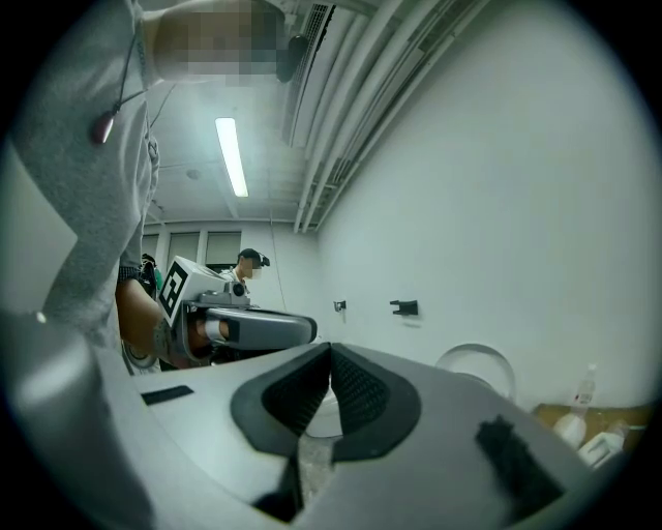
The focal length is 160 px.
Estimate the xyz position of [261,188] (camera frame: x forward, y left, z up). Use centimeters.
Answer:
(208.6, 108.1, 113.9)

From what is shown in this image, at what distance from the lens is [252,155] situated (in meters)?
1.496

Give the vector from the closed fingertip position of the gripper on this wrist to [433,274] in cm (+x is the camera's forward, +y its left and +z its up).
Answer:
(68.8, -57.7, -0.4)

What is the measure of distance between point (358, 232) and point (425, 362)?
127.0 cm

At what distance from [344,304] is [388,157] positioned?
5.230ft

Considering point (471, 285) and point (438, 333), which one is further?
point (438, 333)

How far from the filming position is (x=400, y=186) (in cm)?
100.8

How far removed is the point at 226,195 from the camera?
1.903m

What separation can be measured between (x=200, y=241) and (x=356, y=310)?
113.67 inches

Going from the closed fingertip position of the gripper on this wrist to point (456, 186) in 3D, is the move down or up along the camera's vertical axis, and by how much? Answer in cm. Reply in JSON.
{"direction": "up", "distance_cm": 45.7}

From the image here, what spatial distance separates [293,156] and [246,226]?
5.333 ft

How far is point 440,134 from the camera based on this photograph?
656 millimetres

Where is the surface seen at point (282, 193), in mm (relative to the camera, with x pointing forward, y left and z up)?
(2243, 784, 1118)

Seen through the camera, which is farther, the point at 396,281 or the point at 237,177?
the point at 237,177

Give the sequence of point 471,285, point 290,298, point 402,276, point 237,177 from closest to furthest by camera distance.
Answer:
point 471,285 → point 402,276 → point 237,177 → point 290,298

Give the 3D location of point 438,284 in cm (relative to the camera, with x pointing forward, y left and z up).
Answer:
(76.8, -58.1, -10.7)

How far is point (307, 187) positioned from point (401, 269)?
1451 mm

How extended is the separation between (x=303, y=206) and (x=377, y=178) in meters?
1.188

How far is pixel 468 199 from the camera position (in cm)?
58.8

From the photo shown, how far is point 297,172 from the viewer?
6.179 ft

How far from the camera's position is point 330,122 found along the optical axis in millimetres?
995

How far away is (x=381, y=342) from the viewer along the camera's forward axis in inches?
47.66

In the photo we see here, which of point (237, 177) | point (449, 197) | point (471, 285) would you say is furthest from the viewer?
point (237, 177)

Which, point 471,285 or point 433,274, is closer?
point 471,285

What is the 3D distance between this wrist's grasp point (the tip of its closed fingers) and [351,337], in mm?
1792

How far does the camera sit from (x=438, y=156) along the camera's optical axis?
0.703 meters

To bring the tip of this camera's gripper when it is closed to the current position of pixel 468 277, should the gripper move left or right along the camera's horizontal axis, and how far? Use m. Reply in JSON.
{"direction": "right", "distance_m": 0.650}
